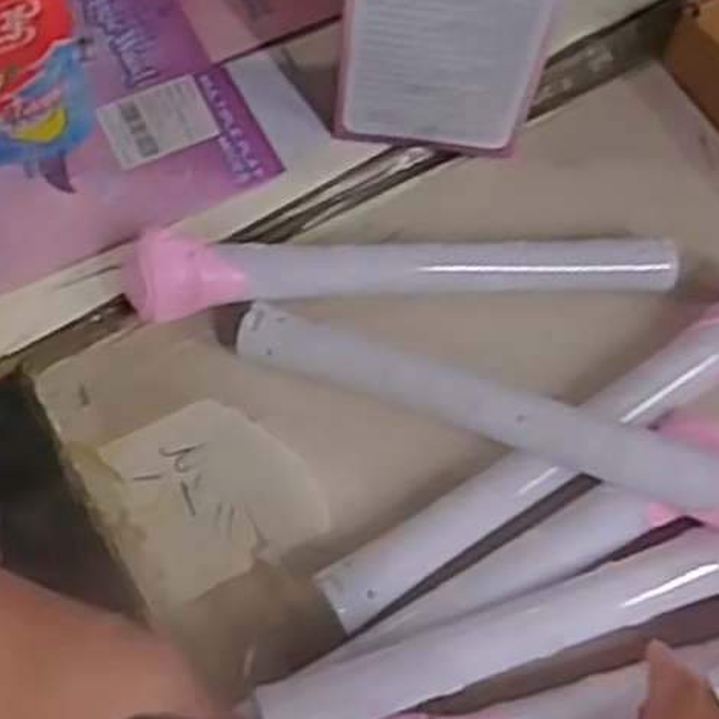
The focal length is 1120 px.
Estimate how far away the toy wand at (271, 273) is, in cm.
63.1
